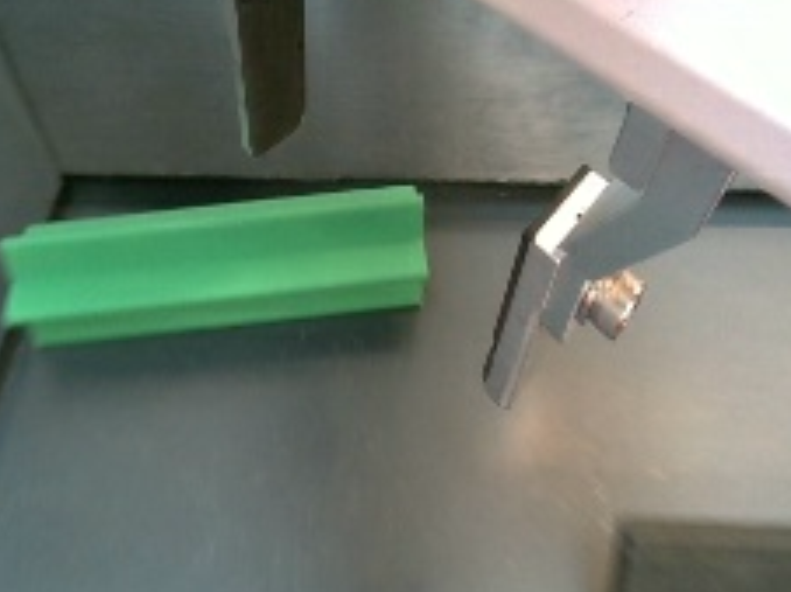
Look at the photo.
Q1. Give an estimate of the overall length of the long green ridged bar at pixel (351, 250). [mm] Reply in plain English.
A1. A ruler laid along the long green ridged bar at pixel (351, 250) would read about 148 mm.

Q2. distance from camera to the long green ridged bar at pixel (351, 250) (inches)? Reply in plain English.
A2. The long green ridged bar at pixel (351, 250) has a depth from the camera of 7.8 in.

